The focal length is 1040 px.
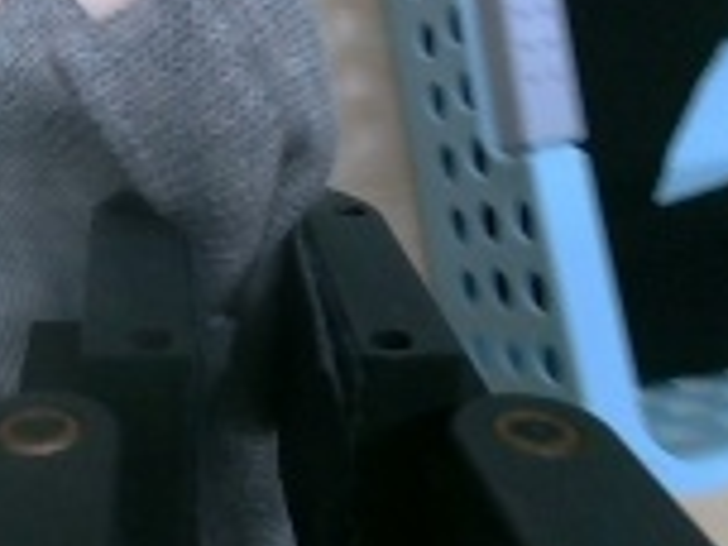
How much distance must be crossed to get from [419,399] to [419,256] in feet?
0.653

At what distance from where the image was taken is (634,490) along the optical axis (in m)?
0.071

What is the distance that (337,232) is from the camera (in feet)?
0.316

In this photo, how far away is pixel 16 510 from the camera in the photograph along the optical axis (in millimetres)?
60

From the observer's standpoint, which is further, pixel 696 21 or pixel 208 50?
pixel 696 21

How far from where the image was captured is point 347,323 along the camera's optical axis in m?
0.082

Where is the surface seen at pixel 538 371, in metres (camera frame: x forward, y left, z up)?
(0.232, -0.034, -0.020)

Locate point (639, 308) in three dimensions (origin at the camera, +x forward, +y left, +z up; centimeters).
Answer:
(28.7, -6.7, -0.8)

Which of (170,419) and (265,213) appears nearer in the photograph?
(170,419)

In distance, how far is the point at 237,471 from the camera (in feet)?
0.325

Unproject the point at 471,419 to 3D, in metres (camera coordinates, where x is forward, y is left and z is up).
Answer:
(0.077, -0.007, -0.010)

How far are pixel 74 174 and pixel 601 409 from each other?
12.9cm

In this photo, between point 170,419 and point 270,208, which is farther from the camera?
point 270,208

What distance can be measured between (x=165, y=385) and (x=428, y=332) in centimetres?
2.1

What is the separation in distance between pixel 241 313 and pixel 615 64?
0.214m

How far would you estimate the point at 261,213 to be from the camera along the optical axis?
0.305 ft

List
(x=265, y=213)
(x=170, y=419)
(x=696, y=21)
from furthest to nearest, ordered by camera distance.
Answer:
(x=696, y=21)
(x=265, y=213)
(x=170, y=419)

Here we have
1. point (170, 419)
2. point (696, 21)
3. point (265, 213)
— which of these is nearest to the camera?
point (170, 419)

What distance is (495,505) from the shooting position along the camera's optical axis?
0.223 feet

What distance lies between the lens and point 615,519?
0.067 metres

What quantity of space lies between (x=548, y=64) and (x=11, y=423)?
149mm

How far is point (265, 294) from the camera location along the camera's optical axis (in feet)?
0.327
